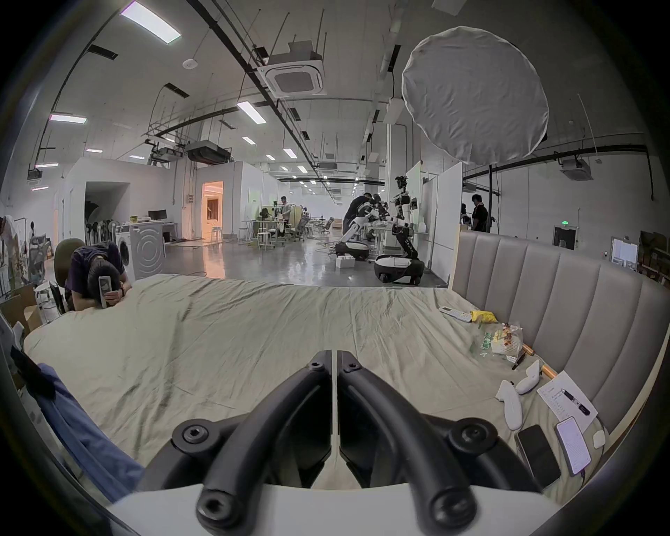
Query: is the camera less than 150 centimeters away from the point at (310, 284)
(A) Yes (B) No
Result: (B)
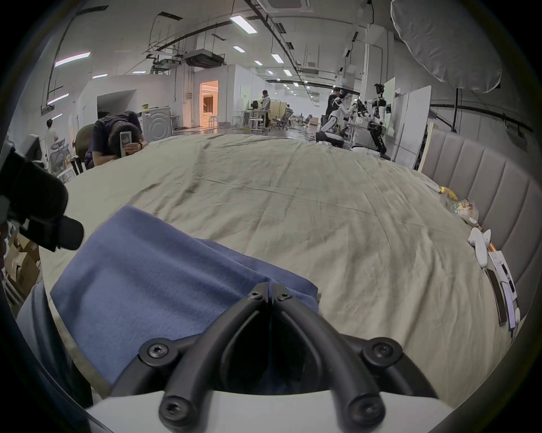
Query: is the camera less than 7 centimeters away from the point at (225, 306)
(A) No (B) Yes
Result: (A)
